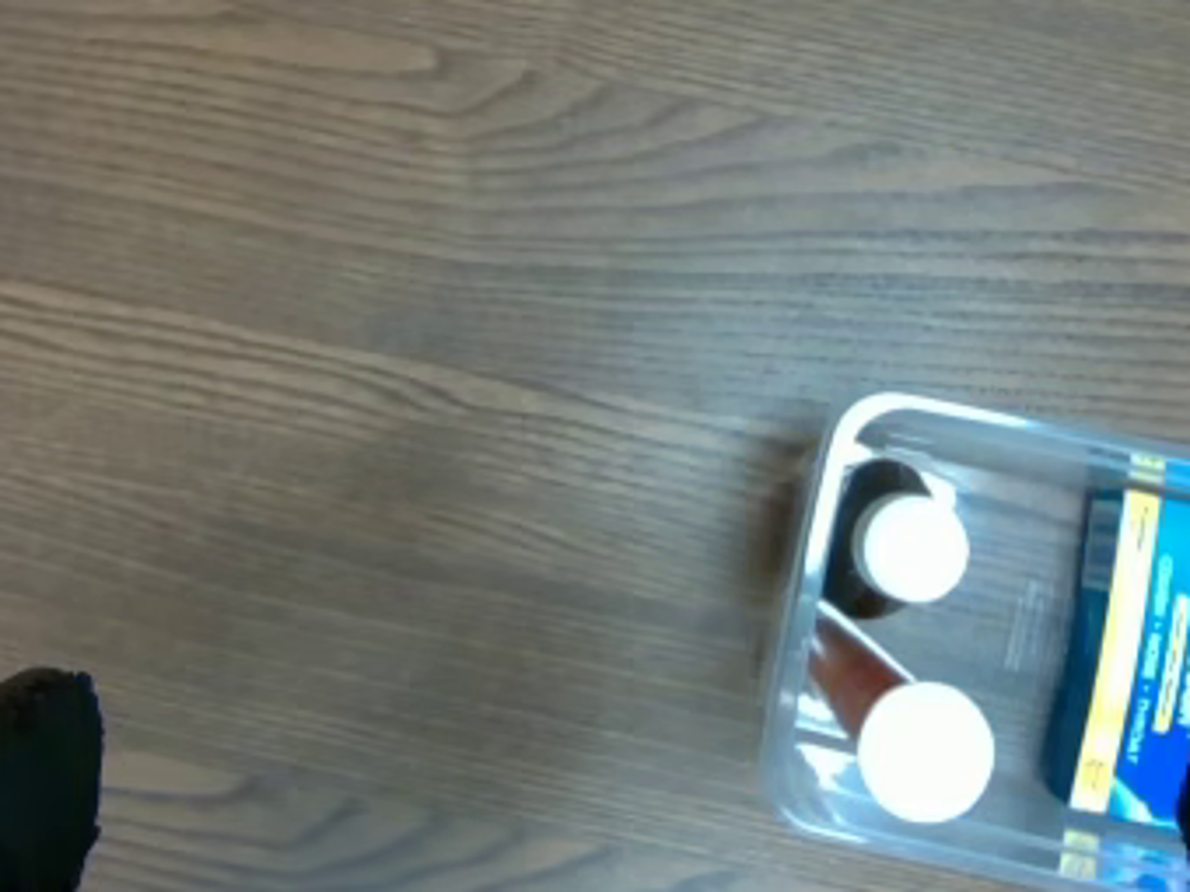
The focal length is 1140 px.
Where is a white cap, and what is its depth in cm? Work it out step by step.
Location: (925, 736)
Edge pixels: (925, 683), (925, 823)
Apparent span = 823 - 683 = 140 px
Real span ≈ 3.5 cm
Distance = focal length × real span / apparent span = 1140 × 3.5 / 140 = 28.5 cm
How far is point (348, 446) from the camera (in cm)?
42.8
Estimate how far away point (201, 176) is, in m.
0.438
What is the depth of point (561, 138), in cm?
44.5
